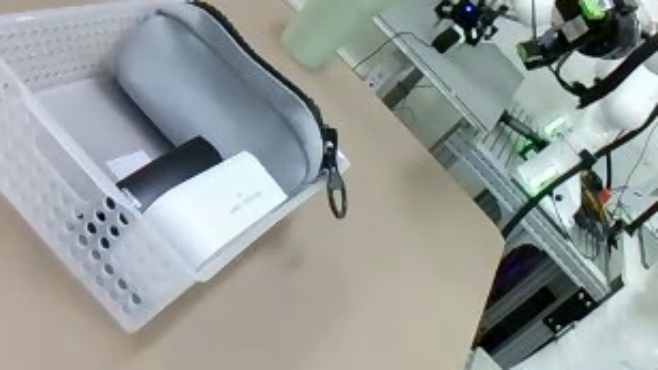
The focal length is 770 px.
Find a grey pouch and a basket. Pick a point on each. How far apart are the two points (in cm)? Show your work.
Grey pouch: pixel (189, 69), depth ≈ 61.1 cm
Basket: pixel (37, 108), depth ≈ 41.8 cm
Offset in the image plane ≈ 8.7 cm
Depth offset = 61.1 - 41.8 = 19.3 cm
Straight-line distance = √(offset in the image plane² + depth offset²) = √(8.7² + 19.3²) = 21.2 cm
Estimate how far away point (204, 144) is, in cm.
56.5
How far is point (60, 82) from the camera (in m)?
0.58
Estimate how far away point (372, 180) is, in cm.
89.5
